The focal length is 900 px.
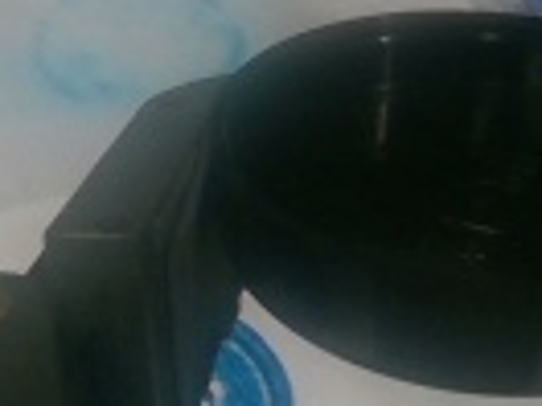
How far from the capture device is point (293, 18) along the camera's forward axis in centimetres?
22.3

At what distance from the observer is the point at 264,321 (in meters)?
0.179

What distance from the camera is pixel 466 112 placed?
0.092 m

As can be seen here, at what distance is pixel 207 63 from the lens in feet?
0.700

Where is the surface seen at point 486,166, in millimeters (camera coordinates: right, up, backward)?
(23, 4, -93)

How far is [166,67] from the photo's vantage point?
21.3 centimetres

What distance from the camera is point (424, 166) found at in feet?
0.304

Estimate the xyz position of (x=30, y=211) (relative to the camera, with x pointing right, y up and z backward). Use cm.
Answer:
(-4.7, -0.1, -19.1)

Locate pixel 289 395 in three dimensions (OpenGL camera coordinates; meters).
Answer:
(0.004, -0.035, -0.171)

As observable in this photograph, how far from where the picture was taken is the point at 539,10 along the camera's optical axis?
0.211 m

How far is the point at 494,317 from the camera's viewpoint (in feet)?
0.226

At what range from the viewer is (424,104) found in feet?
0.302
